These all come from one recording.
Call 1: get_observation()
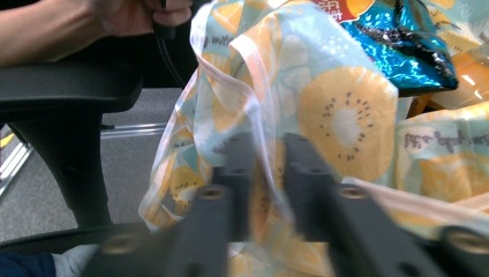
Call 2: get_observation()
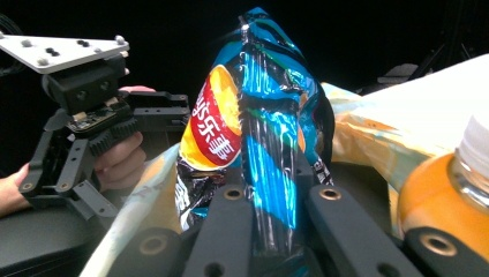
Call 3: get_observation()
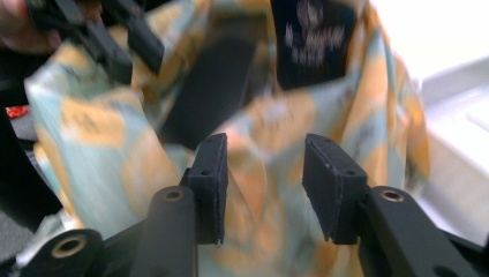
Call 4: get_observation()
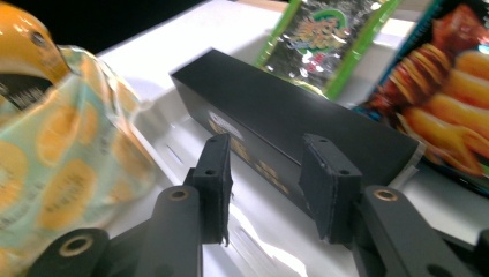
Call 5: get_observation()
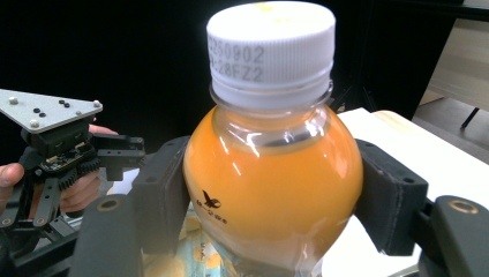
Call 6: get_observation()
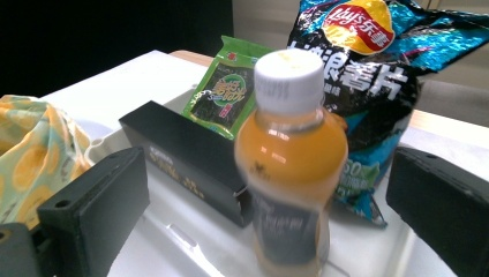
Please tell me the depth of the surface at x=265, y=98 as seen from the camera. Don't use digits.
Eleven centimetres.

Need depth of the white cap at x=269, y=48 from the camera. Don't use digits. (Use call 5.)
Five centimetres.

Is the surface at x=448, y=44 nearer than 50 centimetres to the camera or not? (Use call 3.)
Yes.

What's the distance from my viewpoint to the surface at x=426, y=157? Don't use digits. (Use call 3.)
Fifteen centimetres.

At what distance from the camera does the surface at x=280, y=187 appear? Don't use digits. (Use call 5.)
Six centimetres.

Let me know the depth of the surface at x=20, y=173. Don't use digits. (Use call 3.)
Thirty-two centimetres.

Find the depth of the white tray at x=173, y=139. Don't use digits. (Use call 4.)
Twenty-four centimetres.

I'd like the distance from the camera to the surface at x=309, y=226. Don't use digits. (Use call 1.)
Eight centimetres.

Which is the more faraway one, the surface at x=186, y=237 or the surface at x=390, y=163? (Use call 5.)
The surface at x=186, y=237.

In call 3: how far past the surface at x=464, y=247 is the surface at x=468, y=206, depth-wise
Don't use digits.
Eight centimetres.

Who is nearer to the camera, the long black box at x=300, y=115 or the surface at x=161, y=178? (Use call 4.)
The long black box at x=300, y=115.

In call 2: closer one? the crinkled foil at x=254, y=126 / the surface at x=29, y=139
The crinkled foil at x=254, y=126.

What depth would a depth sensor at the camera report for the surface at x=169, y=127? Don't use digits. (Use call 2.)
Twenty-three centimetres.

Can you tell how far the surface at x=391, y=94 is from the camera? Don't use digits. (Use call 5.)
One hundred twenty-eight centimetres.

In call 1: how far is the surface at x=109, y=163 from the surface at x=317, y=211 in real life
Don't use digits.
One hundred twenty-seven centimetres.

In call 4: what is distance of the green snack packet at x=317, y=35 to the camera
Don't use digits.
Twenty-three centimetres.

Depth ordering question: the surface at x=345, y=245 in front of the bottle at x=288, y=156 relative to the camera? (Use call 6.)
No.

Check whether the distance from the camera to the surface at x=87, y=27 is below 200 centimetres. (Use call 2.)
Yes.

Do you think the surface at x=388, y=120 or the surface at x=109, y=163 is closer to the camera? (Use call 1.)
The surface at x=388, y=120.

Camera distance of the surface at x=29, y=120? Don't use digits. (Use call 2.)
One hundred seven centimetres.

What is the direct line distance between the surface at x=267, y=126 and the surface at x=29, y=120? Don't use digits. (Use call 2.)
One hundred thirty-six centimetres.

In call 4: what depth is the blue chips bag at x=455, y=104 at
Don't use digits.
Twelve centimetres.

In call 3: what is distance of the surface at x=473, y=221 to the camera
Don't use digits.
Fourteen centimetres.

